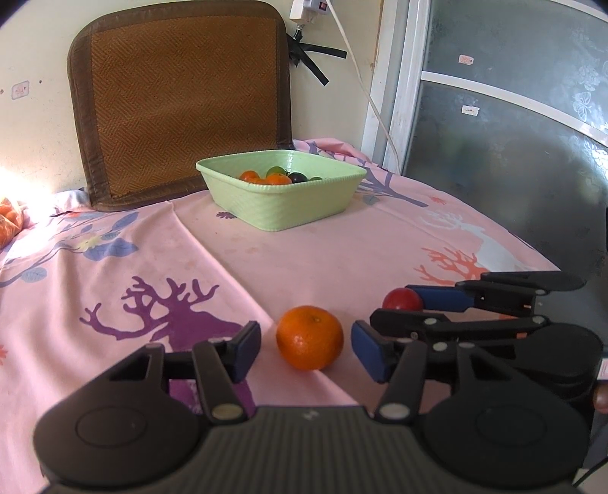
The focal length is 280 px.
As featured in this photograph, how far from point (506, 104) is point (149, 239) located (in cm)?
63.2

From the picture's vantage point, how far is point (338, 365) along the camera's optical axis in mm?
158

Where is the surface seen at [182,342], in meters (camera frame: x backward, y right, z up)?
(-0.156, -0.078, -0.049)

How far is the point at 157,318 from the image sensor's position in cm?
16.9

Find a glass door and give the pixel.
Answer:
[512,113]

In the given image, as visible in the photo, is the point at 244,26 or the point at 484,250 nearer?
the point at 484,250

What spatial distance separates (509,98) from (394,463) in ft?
2.018

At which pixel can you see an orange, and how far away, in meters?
(308, 337), 0.134 meters

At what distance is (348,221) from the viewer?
12.80 inches

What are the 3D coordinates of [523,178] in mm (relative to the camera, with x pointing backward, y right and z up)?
(-427, 420, 164)

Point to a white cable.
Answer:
(362, 85)

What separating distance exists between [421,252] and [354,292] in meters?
0.113

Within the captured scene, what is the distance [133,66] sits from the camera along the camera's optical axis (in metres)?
0.282

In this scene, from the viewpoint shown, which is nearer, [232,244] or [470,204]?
[232,244]

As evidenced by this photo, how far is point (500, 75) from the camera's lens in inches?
14.76

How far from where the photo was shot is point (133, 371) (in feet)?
0.245

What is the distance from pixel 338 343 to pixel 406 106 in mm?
627

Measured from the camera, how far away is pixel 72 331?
139 mm

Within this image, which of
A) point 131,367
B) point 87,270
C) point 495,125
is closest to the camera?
point 131,367

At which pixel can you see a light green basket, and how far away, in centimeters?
[283,207], 26.6 centimeters

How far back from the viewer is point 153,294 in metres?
0.187
